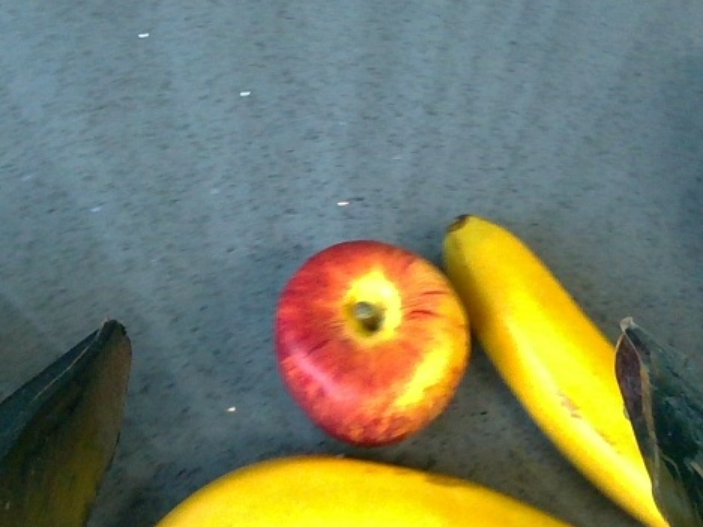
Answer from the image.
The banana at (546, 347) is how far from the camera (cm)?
Roughly 22.0 cm
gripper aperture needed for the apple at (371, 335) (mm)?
Roughly 66 mm
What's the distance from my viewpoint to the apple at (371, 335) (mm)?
Roughly 201 mm
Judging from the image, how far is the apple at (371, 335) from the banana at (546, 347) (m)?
Roughly 0.070 m
